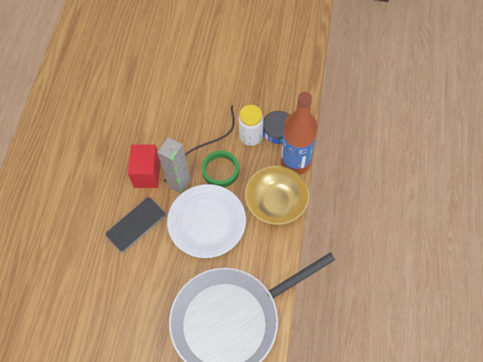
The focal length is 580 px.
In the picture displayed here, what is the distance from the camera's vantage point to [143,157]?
1407mm

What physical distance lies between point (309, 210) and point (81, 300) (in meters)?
1.251

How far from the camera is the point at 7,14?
287.3 cm

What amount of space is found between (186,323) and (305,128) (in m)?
0.517

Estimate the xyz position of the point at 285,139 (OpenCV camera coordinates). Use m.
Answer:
(0.103, -0.096, 1.346)

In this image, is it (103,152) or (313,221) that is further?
(313,221)

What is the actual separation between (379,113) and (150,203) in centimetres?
147.5

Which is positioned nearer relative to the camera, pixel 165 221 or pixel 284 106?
pixel 165 221

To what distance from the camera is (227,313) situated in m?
1.324

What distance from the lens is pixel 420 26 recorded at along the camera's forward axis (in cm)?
279.3

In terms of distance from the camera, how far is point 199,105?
1.567 metres

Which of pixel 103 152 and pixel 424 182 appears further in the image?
pixel 424 182

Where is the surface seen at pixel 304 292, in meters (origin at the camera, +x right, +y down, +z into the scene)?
(0.246, 0.435, 2.257)

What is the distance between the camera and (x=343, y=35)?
9.117ft

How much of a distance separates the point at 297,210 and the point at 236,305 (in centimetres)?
27.3

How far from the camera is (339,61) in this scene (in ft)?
8.911

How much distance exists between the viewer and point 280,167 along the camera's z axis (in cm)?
143.4
